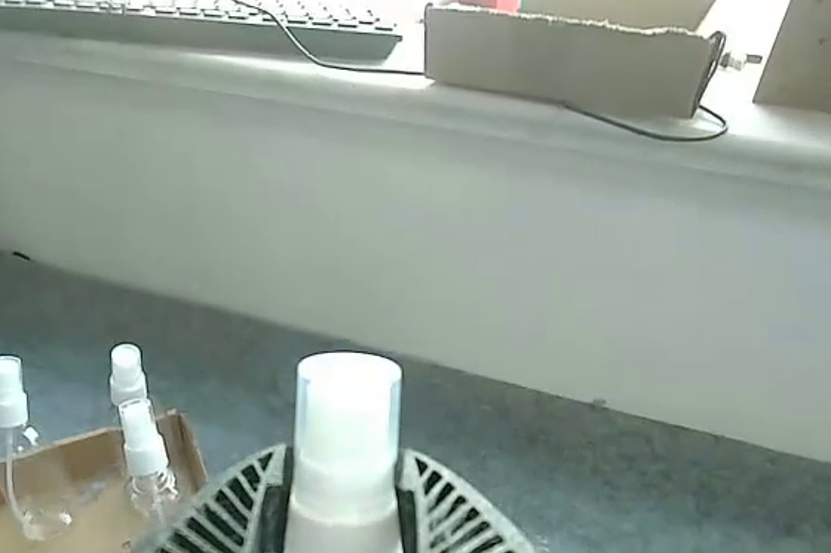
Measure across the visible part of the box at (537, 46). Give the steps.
True size ≈ 17.6 cm
Edge pixels: (426, 41), (716, 56)
Size in the image = √((716 - 426)² + (56 - 41)²) = 290 px
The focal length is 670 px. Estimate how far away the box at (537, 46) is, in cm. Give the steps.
Depth = focal length × true size / size in the image = 670 × 17.6 / 290 = 40.7 cm
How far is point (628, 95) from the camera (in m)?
0.404
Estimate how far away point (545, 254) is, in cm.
53.1
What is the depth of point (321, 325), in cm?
66.8
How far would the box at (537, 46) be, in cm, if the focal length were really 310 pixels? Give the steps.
Depth = focal length × true size / size in the image = 310 × 17.6 / 290 = 18.8 cm
